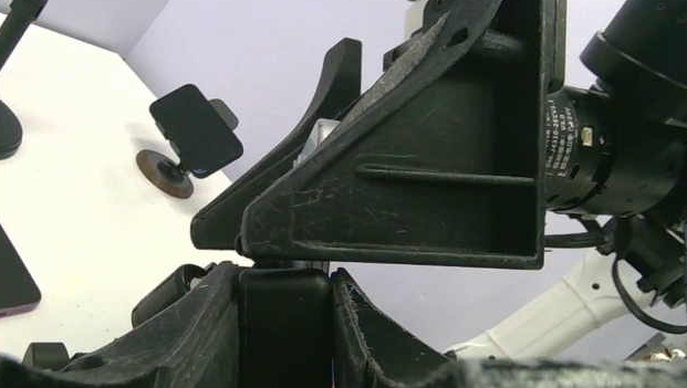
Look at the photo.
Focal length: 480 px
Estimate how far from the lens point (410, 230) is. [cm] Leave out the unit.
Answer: 13.0
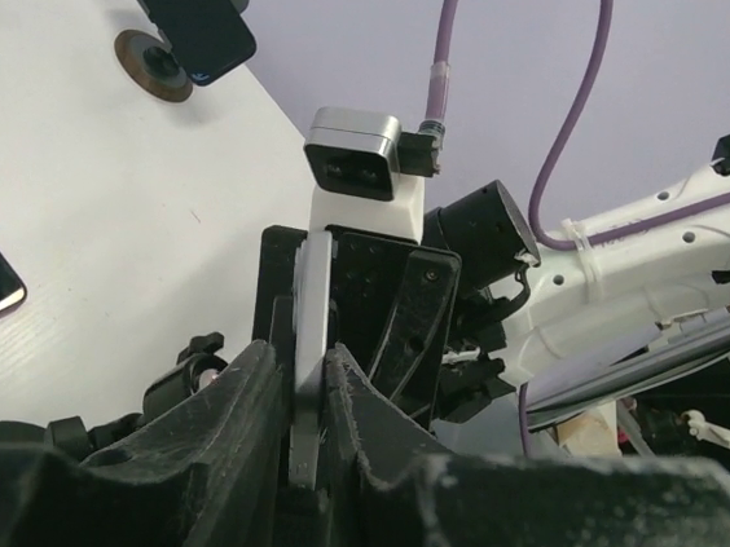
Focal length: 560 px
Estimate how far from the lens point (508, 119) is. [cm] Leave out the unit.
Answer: 74.8
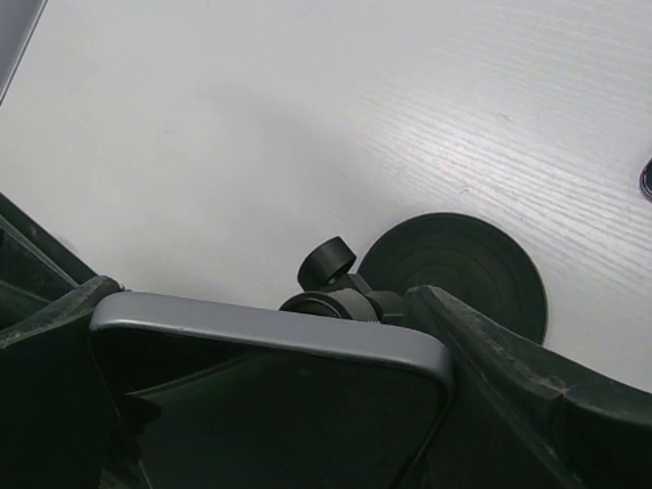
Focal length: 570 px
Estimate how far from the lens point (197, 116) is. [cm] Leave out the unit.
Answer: 44.4
